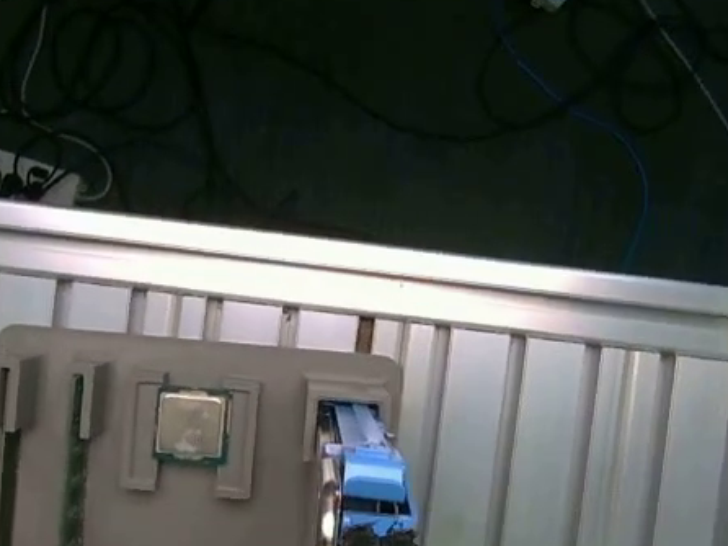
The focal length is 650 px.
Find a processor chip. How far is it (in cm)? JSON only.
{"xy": [190, 416], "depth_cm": 31.5}
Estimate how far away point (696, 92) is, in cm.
114.0
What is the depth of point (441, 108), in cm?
114.0
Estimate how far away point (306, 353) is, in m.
0.331
